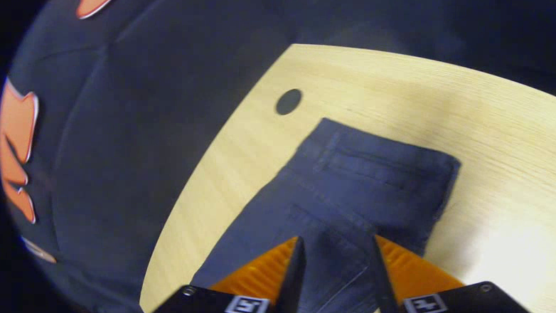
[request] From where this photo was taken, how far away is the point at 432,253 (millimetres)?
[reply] 150
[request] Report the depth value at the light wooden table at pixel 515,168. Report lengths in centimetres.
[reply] 12.4
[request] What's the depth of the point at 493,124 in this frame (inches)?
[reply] 6.1
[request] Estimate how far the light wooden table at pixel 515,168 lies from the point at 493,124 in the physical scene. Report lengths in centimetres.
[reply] 6.1
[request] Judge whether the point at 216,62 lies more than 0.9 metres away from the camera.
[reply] No.
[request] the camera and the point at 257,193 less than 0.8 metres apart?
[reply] Yes.
